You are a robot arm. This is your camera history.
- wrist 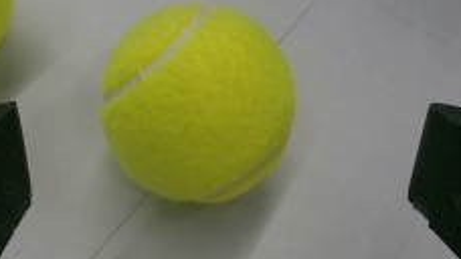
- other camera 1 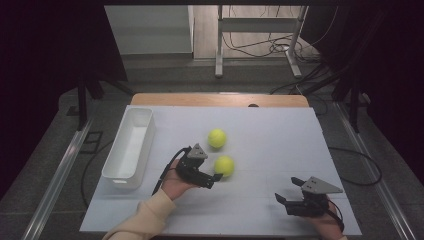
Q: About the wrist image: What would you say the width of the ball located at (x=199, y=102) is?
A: 58 millimeters
